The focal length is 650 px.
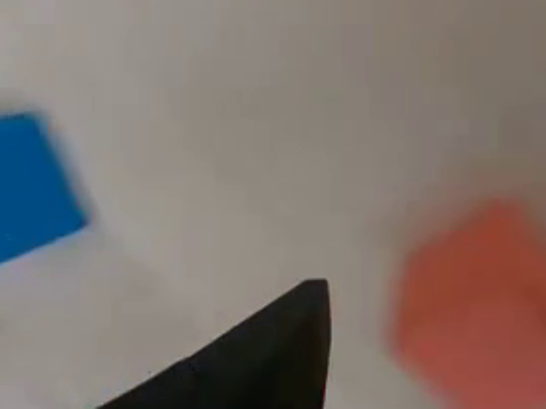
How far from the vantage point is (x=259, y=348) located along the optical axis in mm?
79

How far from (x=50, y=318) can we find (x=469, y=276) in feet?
0.378

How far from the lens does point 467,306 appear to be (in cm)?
11.4

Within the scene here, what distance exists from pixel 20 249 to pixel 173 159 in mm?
42

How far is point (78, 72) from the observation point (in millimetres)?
142

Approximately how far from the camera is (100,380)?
0.191m

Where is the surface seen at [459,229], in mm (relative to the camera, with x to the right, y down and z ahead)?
(40, 5, 133)

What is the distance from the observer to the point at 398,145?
0.128 meters

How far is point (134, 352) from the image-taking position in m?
0.182

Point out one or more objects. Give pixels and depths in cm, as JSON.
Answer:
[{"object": "cube", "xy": [489, 312], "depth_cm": 11.2}]

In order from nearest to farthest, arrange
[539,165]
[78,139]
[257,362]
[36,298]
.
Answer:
1. [257,362]
2. [539,165]
3. [78,139]
4. [36,298]

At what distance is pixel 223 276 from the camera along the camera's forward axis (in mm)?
159

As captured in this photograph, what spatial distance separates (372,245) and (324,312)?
1.89 inches

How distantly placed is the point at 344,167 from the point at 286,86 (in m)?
0.020

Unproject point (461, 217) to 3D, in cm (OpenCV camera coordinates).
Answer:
(4.0, 0.3, 13.1)

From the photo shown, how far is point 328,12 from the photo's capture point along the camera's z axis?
4.69 inches

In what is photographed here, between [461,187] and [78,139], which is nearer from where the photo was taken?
[461,187]

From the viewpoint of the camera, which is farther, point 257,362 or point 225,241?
point 225,241
